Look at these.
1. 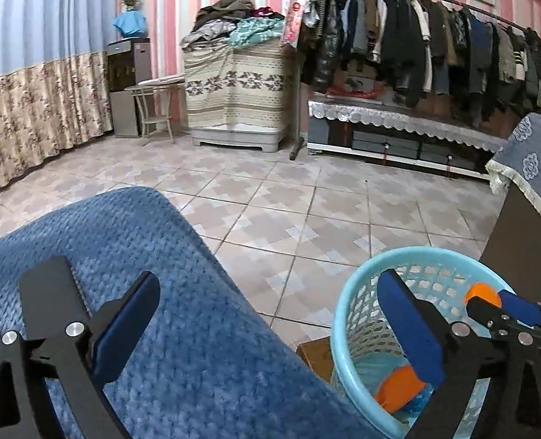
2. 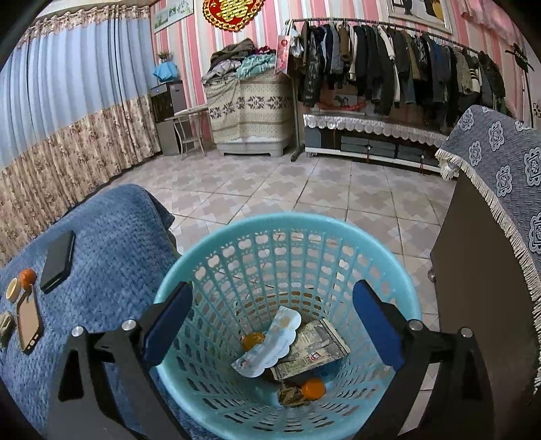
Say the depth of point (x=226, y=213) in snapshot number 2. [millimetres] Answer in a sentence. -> I'd estimate 1219 mm.
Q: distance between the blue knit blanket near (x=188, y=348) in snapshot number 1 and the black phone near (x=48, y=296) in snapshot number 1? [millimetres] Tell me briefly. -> Roughly 166 mm.
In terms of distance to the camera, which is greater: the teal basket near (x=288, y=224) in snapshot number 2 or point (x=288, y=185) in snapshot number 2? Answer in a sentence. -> The farther one is point (x=288, y=185) in snapshot number 2.
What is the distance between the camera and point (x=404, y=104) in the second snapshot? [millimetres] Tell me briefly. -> Looks like 1165 mm.
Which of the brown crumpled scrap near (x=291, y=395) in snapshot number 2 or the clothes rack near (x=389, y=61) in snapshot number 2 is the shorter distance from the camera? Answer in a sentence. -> The brown crumpled scrap sits closer.
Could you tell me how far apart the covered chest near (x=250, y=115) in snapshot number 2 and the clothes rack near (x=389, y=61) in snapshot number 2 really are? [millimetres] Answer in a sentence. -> They're about 1310 mm apart.
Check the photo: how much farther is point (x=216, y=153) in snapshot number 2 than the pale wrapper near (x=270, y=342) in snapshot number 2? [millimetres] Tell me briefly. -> Around 1961 mm, I think.
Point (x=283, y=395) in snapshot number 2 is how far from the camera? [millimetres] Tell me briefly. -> Around 244 mm.
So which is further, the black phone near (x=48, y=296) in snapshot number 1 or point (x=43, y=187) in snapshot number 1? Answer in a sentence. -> It's point (x=43, y=187) in snapshot number 1.
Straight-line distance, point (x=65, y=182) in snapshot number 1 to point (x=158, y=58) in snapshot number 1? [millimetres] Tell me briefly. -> Roughly 1560 mm in a straight line.
